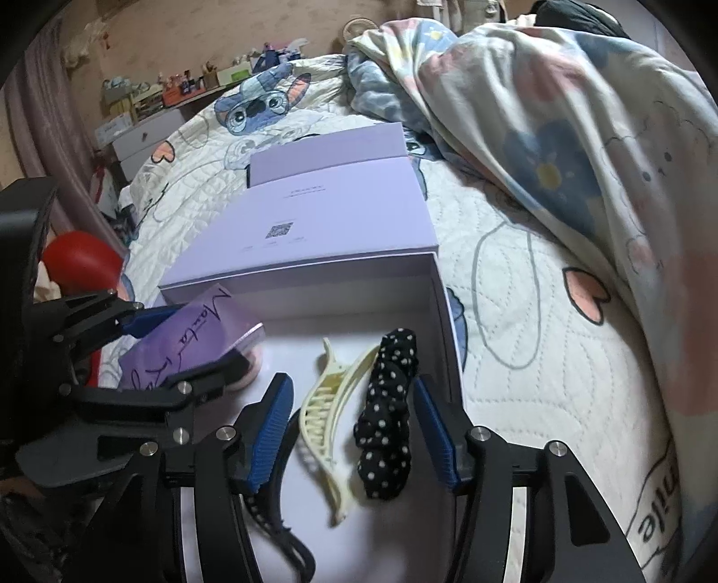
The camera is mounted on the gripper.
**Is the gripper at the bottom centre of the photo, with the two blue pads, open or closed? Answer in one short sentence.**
The gripper is open.

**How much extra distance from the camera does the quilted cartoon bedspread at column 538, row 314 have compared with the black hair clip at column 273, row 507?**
About 53 mm

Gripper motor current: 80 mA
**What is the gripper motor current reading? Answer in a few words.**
It reads 80 mA.

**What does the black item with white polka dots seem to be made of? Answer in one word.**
Fabric

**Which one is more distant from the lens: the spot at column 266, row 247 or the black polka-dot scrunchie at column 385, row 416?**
The spot at column 266, row 247

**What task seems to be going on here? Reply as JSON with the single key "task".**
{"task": "moving small items into or out of a box"}

